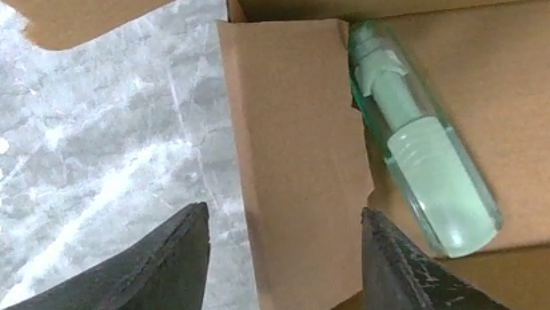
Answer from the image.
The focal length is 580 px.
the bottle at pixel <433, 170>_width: 2.4 cm
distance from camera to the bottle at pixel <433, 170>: 19.1 cm
